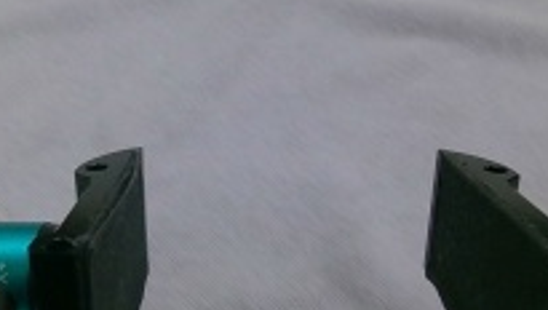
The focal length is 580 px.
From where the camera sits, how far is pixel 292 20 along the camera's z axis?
0.763 ft

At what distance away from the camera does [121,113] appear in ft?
0.641

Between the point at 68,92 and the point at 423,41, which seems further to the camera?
the point at 423,41

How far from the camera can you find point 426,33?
23.5 centimetres

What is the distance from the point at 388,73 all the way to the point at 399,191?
0.173 ft

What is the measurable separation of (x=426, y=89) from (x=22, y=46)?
0.491 ft

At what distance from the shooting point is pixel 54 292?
0.227ft

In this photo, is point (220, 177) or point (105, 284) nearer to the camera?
point (105, 284)

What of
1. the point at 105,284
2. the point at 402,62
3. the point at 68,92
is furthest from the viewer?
the point at 402,62

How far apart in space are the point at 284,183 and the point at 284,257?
26 mm

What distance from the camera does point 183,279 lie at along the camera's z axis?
16.1cm

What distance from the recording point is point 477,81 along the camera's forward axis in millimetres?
221

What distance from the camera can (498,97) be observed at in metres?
0.217

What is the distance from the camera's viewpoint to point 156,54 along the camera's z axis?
0.214 m

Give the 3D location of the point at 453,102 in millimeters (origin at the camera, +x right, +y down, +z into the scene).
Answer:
(64, -19, 213)

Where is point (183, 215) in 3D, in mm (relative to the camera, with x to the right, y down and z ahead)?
(-28, 18, 174)

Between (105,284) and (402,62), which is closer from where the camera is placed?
(105,284)

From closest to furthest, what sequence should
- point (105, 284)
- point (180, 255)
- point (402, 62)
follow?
point (105, 284) → point (180, 255) → point (402, 62)

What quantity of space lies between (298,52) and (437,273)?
0.432ft

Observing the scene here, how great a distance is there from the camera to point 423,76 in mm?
220

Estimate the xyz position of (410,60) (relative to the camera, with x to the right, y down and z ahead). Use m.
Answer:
(0.051, -0.036, 0.225)

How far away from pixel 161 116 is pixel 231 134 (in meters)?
0.025

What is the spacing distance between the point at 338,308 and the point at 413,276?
0.082 feet
